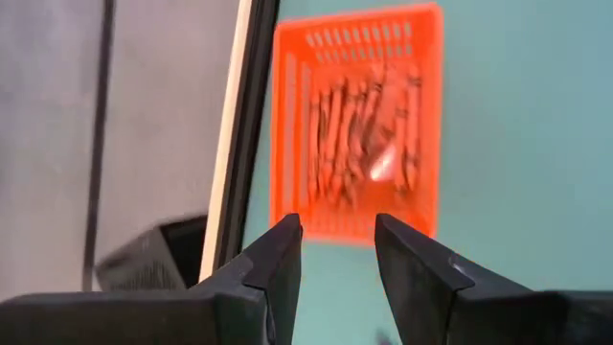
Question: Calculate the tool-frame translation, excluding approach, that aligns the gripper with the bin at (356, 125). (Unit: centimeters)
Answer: Right by 3.0 cm, then up by 0.5 cm.

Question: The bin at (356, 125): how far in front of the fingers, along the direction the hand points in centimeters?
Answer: Around 17.0 cm.

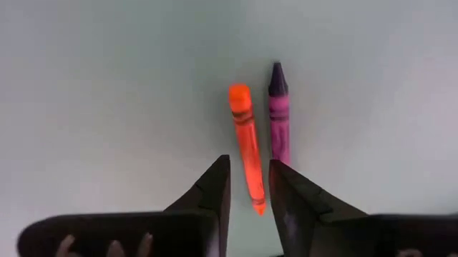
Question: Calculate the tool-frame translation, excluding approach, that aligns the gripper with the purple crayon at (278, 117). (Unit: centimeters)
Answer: Right by 1.1 cm, then up by 2.3 cm.

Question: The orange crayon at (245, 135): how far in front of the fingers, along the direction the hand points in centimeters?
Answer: Around 0.6 cm.

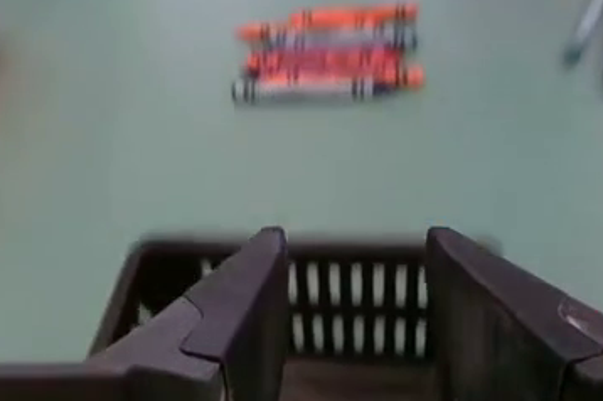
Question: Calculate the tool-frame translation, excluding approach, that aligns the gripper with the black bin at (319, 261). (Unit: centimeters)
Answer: Left by 0.6 cm, then down by 3.3 cm.

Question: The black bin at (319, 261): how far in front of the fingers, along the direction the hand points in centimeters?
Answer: Around 5.4 cm.

